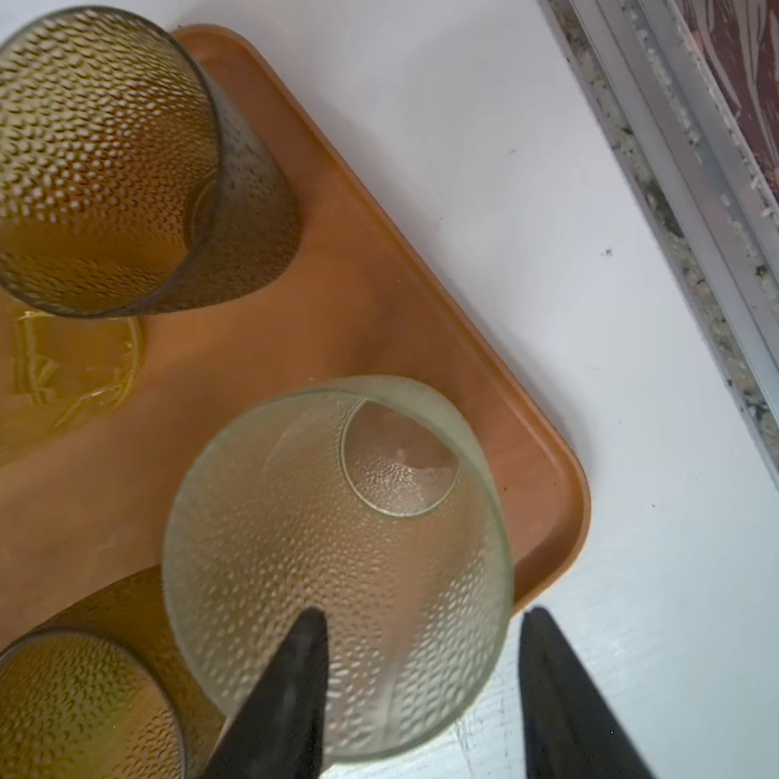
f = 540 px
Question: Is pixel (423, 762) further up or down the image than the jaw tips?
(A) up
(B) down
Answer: (B)

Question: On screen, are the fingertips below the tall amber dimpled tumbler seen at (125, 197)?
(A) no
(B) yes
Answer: (B)

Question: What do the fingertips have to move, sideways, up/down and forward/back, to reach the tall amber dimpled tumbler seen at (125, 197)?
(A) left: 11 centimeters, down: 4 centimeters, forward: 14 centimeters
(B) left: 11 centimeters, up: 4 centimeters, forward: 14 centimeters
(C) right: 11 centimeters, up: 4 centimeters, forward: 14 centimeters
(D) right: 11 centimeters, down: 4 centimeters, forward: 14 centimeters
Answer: (B)

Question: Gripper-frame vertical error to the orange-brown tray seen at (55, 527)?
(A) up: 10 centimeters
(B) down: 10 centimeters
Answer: (B)

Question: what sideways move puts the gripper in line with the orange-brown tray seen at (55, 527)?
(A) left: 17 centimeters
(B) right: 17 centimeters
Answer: (A)

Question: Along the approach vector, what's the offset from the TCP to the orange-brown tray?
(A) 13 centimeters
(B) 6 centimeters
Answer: (A)

